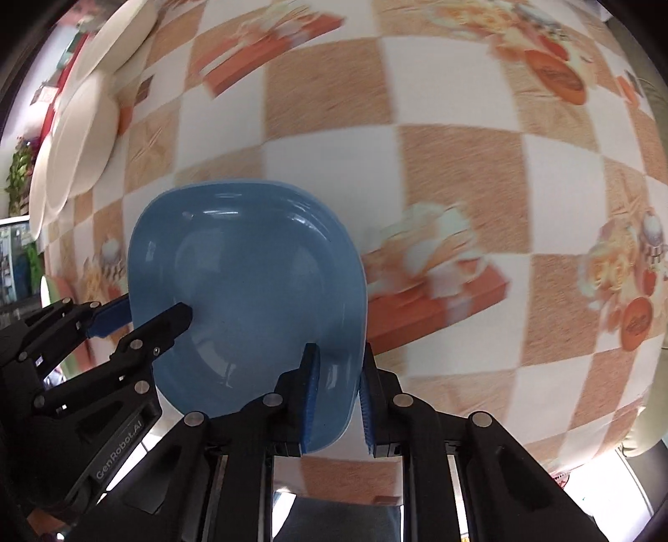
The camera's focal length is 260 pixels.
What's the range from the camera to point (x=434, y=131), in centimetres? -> Approx. 12.5 cm.
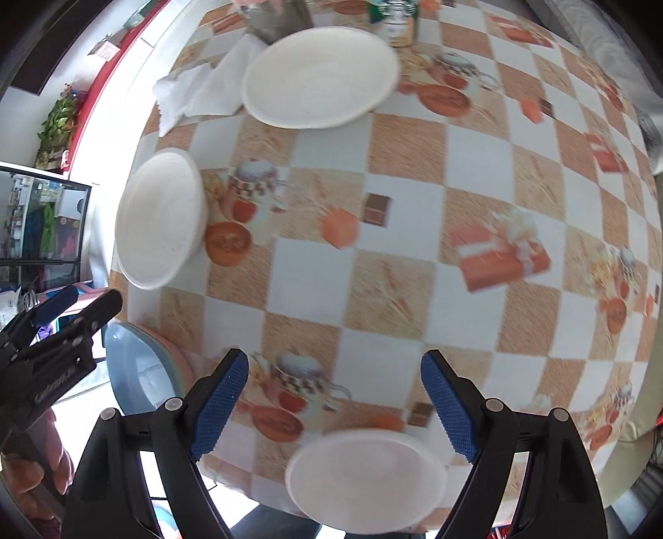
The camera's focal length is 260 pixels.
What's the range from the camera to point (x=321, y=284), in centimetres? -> Approx. 22.0 cm.
